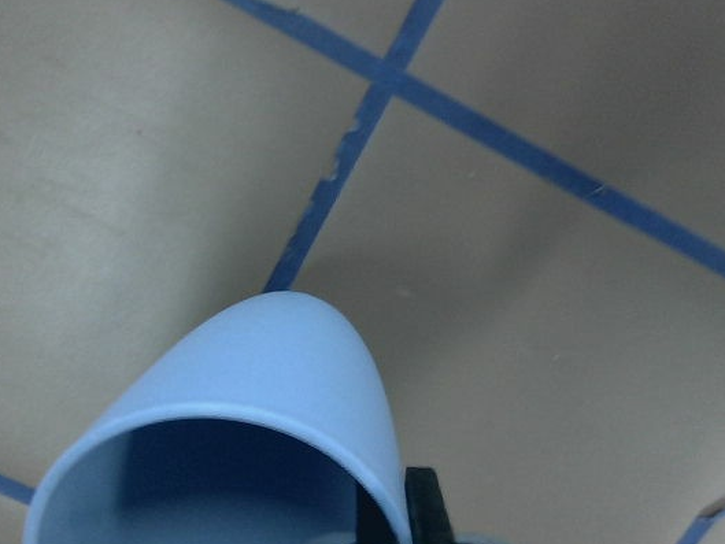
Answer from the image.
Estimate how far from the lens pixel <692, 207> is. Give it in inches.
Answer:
11.3 in
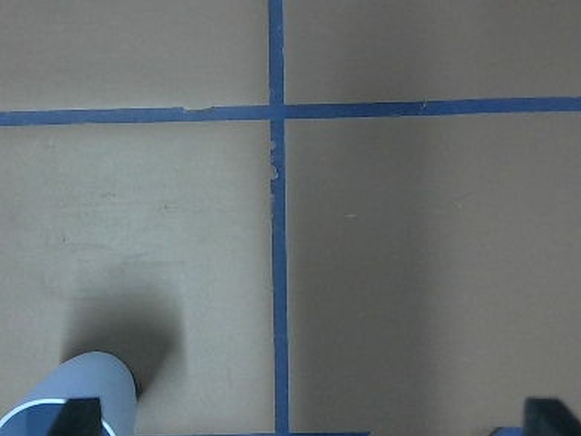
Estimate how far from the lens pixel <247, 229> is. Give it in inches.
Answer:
19.1 in
